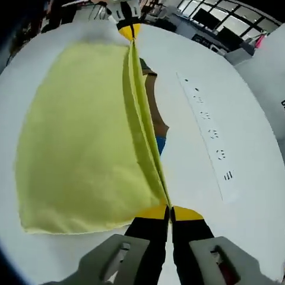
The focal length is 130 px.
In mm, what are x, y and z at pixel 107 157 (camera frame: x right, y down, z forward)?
(-37, 15, 129)

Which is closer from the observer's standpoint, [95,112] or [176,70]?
[95,112]

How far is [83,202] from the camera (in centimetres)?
10.0

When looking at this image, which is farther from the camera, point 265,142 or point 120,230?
point 265,142

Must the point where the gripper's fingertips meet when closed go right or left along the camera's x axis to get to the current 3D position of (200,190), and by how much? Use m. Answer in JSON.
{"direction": "right", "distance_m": 0.042}

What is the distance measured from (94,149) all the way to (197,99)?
220 millimetres

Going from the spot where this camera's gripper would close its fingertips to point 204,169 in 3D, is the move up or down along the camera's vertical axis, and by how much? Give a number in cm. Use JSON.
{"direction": "up", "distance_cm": 2.1}

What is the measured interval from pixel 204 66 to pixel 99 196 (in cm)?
46.6

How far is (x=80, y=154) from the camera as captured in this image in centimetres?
12.2

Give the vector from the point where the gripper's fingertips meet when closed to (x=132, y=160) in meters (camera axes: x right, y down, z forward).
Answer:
(-0.048, -0.042, 0.015)

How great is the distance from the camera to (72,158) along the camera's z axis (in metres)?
0.118

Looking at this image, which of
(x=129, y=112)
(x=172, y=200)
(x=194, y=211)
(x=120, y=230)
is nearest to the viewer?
(x=194, y=211)

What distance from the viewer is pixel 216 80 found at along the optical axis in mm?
325

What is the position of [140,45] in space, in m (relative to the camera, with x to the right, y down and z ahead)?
(-0.022, -0.271, 0.275)

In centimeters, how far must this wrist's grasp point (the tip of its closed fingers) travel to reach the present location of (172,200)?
1.9

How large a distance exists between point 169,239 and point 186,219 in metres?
0.071

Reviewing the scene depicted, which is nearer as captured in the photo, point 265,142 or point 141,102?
point 141,102

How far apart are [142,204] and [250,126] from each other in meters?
0.393

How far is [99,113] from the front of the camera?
0.150 m

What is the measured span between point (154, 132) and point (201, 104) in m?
0.140

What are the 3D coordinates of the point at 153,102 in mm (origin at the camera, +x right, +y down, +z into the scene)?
(16, -62, 188)

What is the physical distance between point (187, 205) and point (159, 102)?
160 mm

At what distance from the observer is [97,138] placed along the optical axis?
135 millimetres

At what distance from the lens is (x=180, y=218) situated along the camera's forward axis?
2.99 inches

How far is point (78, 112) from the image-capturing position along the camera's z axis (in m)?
0.143

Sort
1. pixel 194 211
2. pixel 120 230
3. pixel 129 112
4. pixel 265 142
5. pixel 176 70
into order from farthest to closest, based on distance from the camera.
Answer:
pixel 265 142 > pixel 176 70 > pixel 129 112 > pixel 120 230 > pixel 194 211

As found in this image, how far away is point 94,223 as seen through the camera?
0.311 feet
